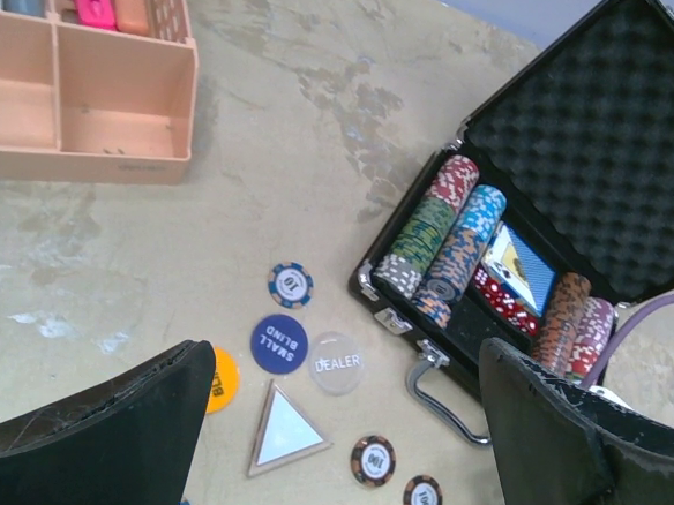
**Question:** Is the blue disc located at (279, 343) nearer than 0.2 metres to the camera or not?
**Answer:** no

**Question:** How far do you reckon the spot at pixel (335, 104) is from the blue disc located at (279, 343)?
**Answer:** approx. 0.253 metres

**Question:** depth from camera for the spot at pixel (274, 268)
**Answer:** approx. 0.418 metres

**Question:** Measure the spot at pixel (486, 13) to the spot at pixel (416, 359), straight line.
**Answer:** approx. 0.508 metres

**Question:** Tell me how far into the scene the spot at pixel (335, 104) sits, measured from the camera.
**Answer:** approx. 0.509 metres

